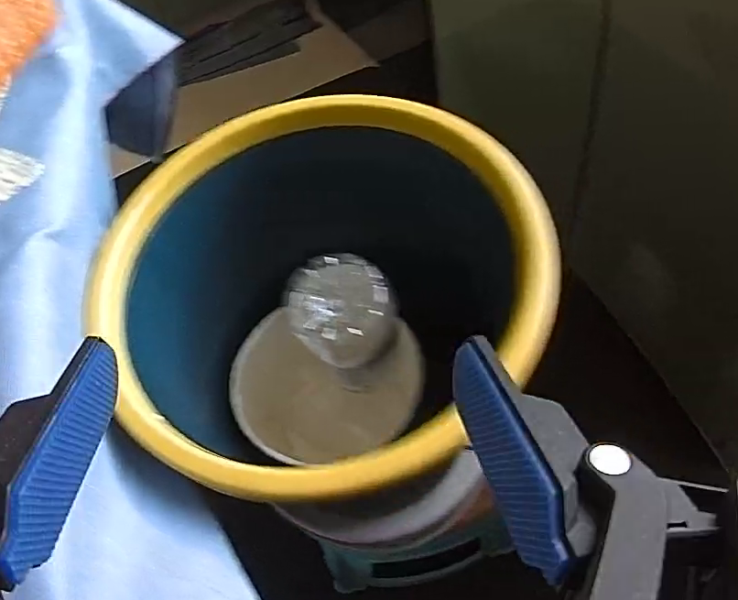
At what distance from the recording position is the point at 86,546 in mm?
172

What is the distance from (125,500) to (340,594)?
0.629 m

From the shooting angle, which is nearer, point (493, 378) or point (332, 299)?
point (493, 378)

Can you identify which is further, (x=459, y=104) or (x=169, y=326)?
(x=459, y=104)

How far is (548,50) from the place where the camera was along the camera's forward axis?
65.6cm

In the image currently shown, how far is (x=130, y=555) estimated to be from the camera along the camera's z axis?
0.187 m

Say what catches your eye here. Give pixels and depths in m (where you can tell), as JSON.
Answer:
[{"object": "clear plastic bottle", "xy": [341, 310]}, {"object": "paper cup", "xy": [290, 420], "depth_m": 0.374}, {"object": "bin", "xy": [510, 173], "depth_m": 0.273}]

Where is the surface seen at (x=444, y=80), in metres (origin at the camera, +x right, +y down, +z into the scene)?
(0.148, -0.399, 0.986)

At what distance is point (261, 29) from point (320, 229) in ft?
4.685

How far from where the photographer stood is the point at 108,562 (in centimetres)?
17.5

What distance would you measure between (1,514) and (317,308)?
0.836 feet

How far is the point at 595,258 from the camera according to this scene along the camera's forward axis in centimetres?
81.1

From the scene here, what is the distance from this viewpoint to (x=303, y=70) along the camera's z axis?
142.0 cm

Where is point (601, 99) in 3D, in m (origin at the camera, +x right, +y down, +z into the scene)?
(0.288, -0.227, 0.613)

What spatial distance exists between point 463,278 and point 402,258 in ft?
0.175

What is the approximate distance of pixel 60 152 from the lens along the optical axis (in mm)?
272

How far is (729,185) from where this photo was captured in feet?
1.583
